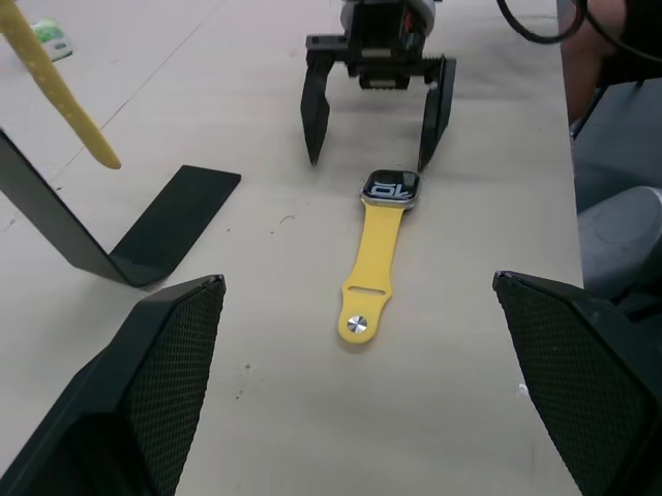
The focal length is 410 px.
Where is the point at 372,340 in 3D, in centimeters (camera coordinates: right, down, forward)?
(2.5, 5.0, 21.4)

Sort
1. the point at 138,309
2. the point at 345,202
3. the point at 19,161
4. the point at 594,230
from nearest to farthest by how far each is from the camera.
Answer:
the point at 138,309, the point at 19,161, the point at 345,202, the point at 594,230

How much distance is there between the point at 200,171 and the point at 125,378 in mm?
293

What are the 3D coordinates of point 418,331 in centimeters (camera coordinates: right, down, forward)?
(4.9, 4.5, 21.3)

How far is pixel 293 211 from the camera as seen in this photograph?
0.940 ft

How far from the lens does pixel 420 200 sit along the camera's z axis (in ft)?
0.893

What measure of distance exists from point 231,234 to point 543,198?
21.0cm

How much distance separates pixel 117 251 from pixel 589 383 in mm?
289

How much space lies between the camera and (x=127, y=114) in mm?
411

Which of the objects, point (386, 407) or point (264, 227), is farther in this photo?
point (264, 227)

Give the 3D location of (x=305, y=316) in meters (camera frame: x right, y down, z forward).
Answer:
(-0.011, 0.040, 0.230)

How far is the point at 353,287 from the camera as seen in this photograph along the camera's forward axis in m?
0.234

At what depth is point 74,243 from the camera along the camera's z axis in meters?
0.210

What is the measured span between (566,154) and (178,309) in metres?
0.295

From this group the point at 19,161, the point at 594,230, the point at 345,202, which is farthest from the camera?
the point at 594,230

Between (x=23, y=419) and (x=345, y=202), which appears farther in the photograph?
(x=345, y=202)

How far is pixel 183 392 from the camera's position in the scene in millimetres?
75

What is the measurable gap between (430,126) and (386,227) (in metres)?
0.079

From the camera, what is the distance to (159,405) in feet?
0.215

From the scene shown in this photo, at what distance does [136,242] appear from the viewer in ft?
0.944

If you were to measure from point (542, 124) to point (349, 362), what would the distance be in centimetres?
23.7

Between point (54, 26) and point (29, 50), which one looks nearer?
point (29, 50)

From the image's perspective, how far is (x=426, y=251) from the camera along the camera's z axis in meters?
0.245
